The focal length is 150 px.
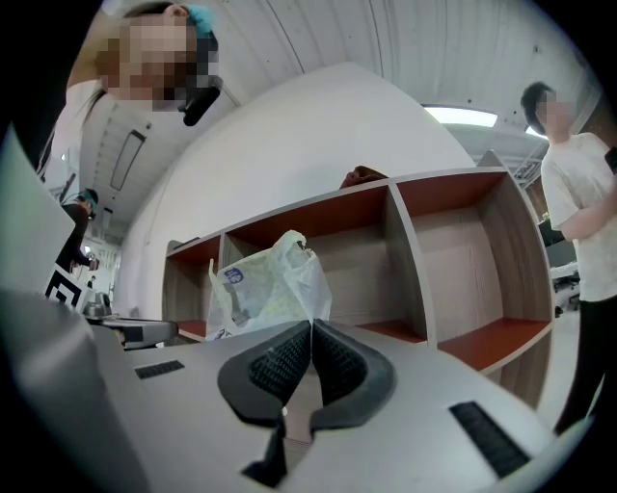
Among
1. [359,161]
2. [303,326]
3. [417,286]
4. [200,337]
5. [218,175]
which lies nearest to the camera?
[303,326]

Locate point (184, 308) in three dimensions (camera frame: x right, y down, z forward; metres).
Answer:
(-0.423, 0.209, 0.379)

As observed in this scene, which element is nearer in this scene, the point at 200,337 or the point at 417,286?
the point at 417,286

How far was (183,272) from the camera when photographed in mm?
406

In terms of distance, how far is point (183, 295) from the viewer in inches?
15.31

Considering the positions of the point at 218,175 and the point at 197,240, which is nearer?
the point at 197,240

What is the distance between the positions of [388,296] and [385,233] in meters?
0.126

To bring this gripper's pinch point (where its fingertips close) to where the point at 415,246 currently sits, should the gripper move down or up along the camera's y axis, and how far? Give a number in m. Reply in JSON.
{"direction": "up", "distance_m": 0.053}

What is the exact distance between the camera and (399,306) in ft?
0.771

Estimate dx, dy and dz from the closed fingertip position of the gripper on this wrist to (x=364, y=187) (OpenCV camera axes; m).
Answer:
(0.085, -0.139, 0.086)

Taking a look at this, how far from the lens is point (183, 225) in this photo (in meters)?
0.610

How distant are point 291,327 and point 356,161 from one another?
440 millimetres

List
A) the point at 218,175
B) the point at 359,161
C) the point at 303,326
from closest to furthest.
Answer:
the point at 303,326, the point at 359,161, the point at 218,175

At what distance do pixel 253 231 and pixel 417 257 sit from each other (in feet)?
0.906

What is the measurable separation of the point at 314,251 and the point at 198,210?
2.076 ft

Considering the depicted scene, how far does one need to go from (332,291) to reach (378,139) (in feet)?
1.563

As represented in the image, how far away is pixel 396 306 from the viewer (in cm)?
24.8

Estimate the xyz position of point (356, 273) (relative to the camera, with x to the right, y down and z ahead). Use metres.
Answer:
(0.097, 0.057, 0.295)

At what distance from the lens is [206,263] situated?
44.8cm

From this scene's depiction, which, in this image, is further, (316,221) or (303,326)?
(316,221)

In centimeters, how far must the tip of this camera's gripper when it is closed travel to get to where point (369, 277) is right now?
21.9

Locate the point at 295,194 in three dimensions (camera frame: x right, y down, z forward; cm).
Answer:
(-4.2, -15.3, 40.5)

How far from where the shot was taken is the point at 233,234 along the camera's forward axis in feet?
0.910

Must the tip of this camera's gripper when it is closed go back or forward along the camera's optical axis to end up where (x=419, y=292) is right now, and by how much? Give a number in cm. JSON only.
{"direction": "forward", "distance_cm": 3.2}

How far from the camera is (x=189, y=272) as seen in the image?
16.79 inches

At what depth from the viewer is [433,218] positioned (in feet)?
0.858

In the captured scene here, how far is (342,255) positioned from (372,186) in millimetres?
165
